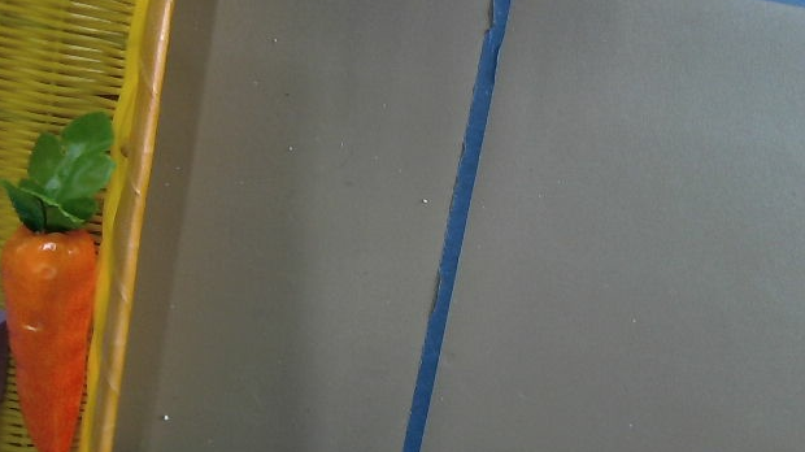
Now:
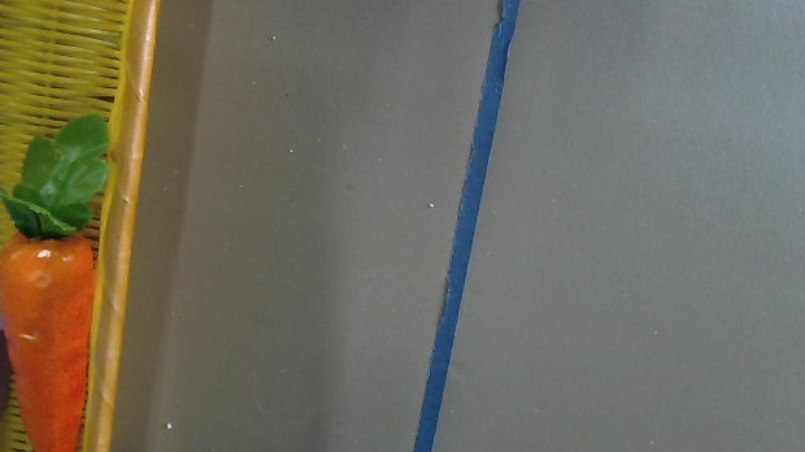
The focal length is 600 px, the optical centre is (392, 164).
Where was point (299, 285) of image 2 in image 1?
[296, 278]
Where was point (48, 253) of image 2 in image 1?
[54, 246]
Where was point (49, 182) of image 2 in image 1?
[55, 177]
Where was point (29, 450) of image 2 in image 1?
[25, 443]
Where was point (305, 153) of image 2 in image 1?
[304, 151]
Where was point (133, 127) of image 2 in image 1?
[145, 123]
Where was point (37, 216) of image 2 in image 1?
[44, 209]
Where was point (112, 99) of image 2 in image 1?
[116, 97]
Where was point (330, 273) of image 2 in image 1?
[327, 266]
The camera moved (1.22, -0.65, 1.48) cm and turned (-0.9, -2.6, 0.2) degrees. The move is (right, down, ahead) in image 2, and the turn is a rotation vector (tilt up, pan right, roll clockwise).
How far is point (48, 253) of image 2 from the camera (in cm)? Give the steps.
Same point in image 1: (54, 246)
Lens distortion: small
Without the rotation = (54, 246) rotated by (0.9, 2.6, -0.2) degrees = (90, 236)
Parallax in x = 90 - 48 = 42 px
Pixels from centre = 90 - 392 = -302 px
Depth = (focal length * move right - pixels from centre * move ahead) / parallax = (600 * 1.22 - (-302) * 1.48) / 42 = (732 - (-446.96)) / 42 = 1178.96 / 42 = 28.1 cm
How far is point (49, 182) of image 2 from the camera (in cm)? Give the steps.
Same point in image 1: (55, 177)
Lens distortion: small
Without the rotation = (55, 177) rotated by (0.9, 2.6, -0.2) degrees = (90, 168)
Parallax in x = 90 - 49 = 41 px
Pixels from centre = 90 - 392 = -302 px
Depth = (focal length * move right - pixels from centre * move ahead) / parallax = (600 * 1.22 - (-302) * 1.48) / 41 = (732 - (-446.96)) / 41 = 1178.96 / 41 = 28.8 cm
